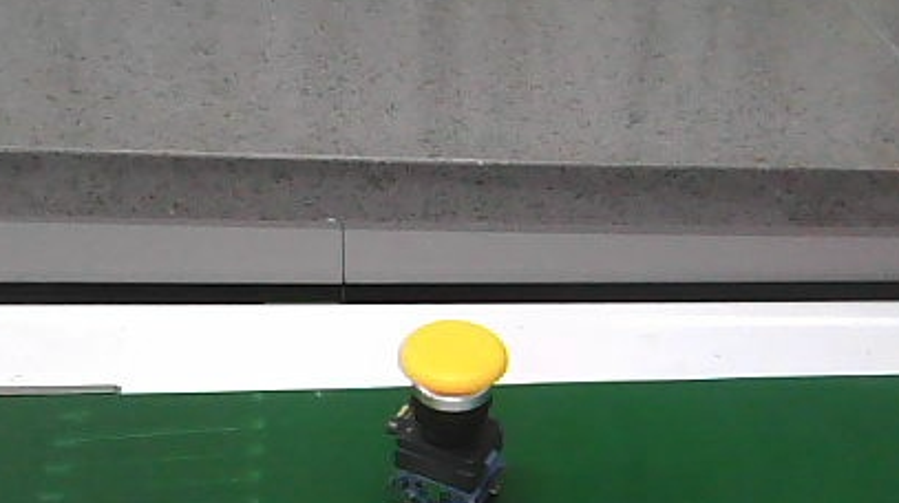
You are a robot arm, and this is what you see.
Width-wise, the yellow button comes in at 0.036 metres.
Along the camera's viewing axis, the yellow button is 0.369 metres out.
